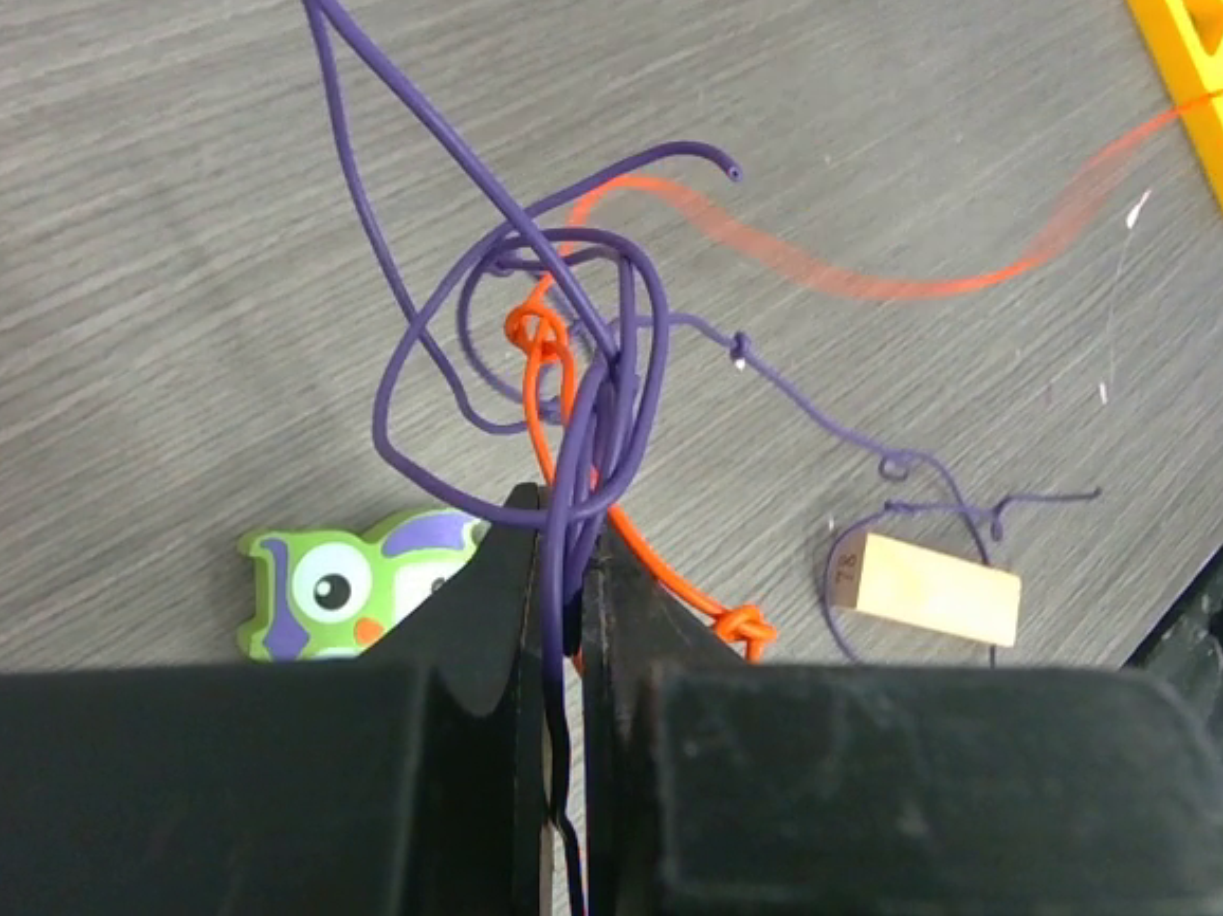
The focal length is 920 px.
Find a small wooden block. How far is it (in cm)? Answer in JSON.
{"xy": [910, 584], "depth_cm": 29.2}
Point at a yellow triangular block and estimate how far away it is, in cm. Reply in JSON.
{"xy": [1215, 45], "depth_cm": 41.2}
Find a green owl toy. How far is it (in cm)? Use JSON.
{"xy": [343, 584], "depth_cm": 20.4}
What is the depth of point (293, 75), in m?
0.227
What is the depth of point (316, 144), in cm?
22.9
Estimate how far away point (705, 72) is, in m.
0.289
